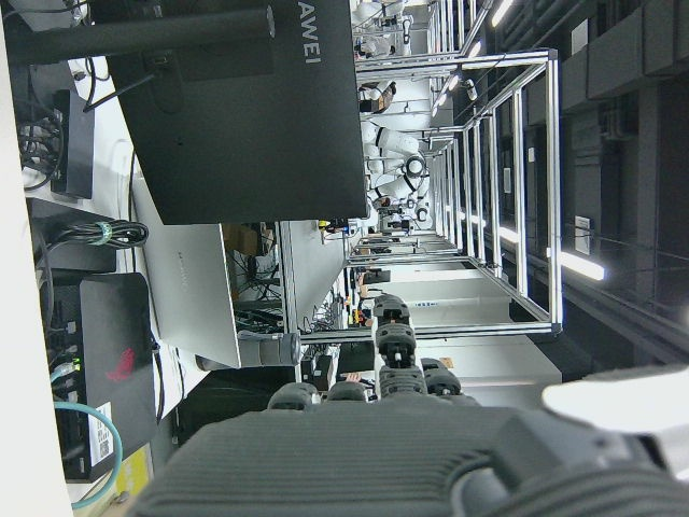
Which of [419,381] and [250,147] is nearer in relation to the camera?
[419,381]

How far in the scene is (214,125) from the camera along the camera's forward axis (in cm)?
66.3

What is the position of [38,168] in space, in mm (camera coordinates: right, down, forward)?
(-387, -118, 625)

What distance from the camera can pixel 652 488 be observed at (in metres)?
0.066

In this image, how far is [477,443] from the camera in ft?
0.286

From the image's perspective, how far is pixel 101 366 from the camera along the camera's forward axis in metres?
0.671

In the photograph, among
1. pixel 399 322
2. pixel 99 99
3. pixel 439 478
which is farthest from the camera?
pixel 99 99

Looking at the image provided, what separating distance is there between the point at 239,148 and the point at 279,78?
0.112 metres

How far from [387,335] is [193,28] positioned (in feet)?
1.502

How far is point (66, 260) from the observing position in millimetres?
680

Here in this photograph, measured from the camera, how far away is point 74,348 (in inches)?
24.90

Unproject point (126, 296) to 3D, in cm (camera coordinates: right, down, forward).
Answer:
(-32.2, 5.1, 73.2)

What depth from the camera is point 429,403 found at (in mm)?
105

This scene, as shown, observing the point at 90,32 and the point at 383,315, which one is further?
the point at 90,32

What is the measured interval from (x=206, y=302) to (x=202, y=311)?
0.022 meters

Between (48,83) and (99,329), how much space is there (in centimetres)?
32.8

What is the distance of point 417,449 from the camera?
0.086m

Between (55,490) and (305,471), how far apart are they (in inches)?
22.08

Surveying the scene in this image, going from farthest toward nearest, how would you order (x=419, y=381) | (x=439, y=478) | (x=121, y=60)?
(x=121, y=60) > (x=419, y=381) > (x=439, y=478)

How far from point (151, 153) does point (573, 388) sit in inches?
28.02

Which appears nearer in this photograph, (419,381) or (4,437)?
(419,381)

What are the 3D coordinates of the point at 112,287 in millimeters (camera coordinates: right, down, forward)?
(-327, 35, 699)

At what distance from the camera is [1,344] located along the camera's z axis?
1.538 feet
